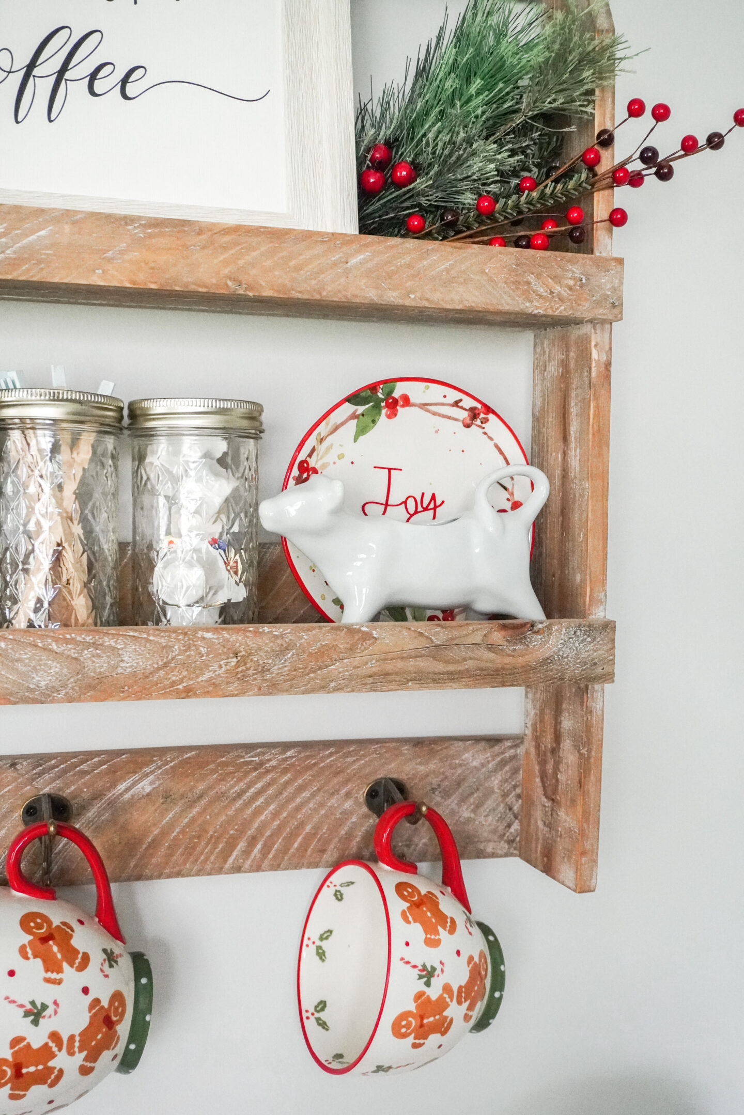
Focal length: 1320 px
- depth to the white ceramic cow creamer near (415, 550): 696 mm
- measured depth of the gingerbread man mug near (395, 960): 694 mm
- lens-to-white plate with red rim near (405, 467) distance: 760 mm
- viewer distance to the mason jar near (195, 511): 680 mm
